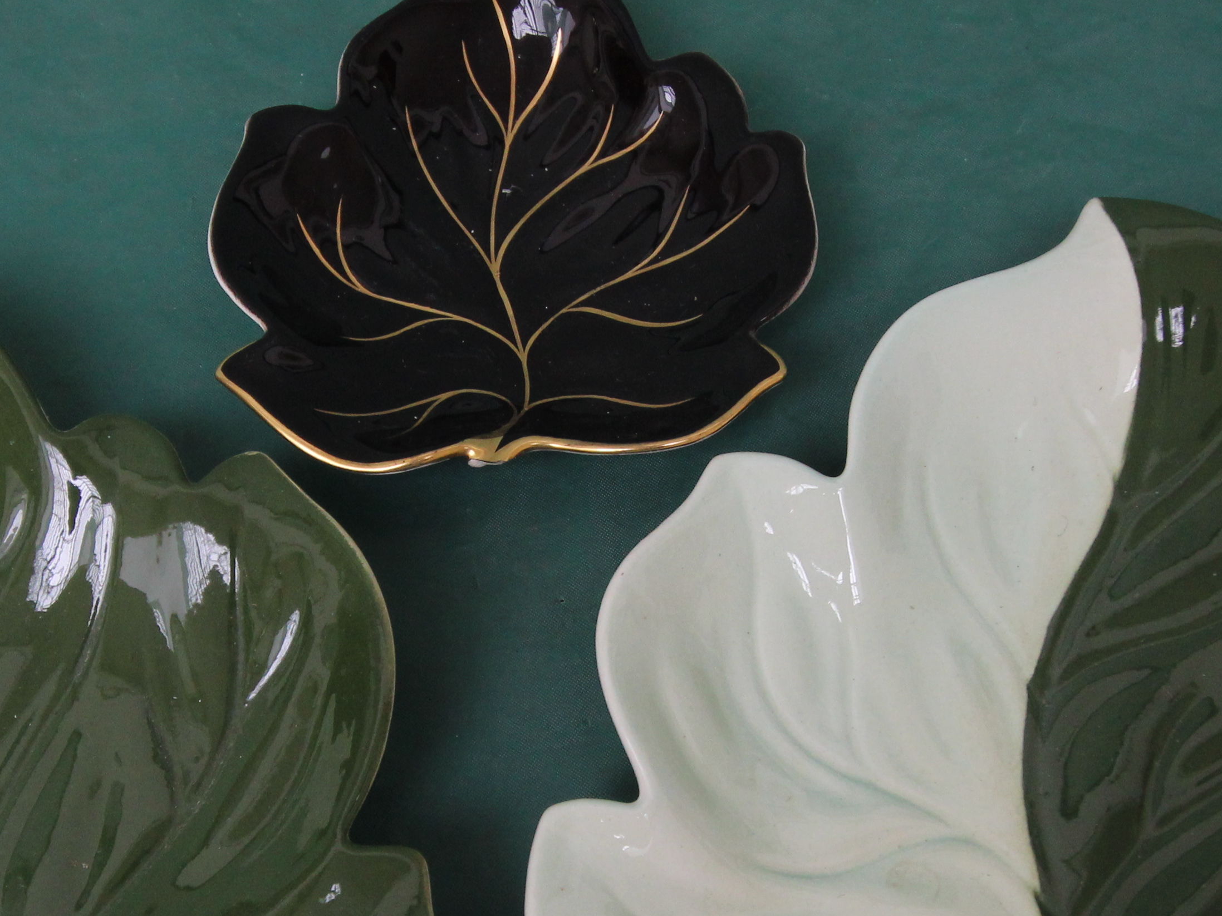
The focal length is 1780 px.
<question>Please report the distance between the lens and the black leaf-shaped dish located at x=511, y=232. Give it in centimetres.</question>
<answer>Approximately 38.4 cm.</answer>
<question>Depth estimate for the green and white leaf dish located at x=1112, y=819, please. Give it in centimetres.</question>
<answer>The green and white leaf dish located at x=1112, y=819 sits about 34.3 cm away.</answer>
